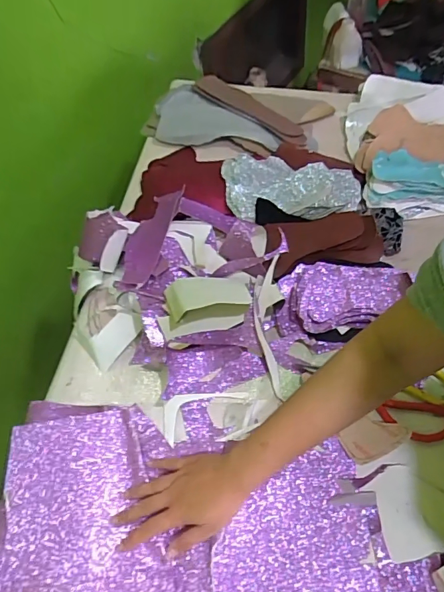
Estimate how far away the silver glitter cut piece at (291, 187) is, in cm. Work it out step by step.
Opposite edges: (224, 188), (360, 185)
Physical size ≈ 22.0 cm
Size in the image = sqrt((360 - 224)^2 + (188 - 185)^2) = 136 px
Focal length ≈ 440 px
Depth = focal length * physical size / size in the image = 440 * 22.0 / 136 = 71.2 cm
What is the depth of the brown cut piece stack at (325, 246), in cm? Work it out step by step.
Opposite edges: (267, 251), (378, 233)
Physical size ≈ 17.0 cm
Size in the image = sqrt((378 - 267)^2 + (251 - 233)^2) = 112 px
Depth = focal length * physical size / size in the image = 440 * 17.0 / 112 = 66.8 cm
